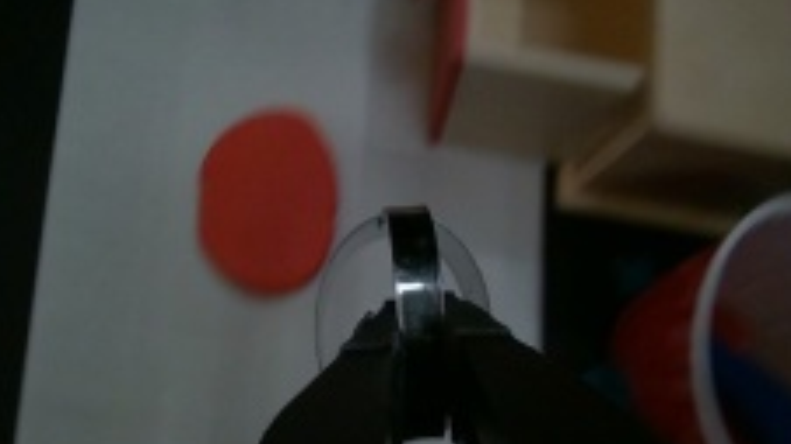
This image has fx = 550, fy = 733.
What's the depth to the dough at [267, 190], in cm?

28.8

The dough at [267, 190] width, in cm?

6.9

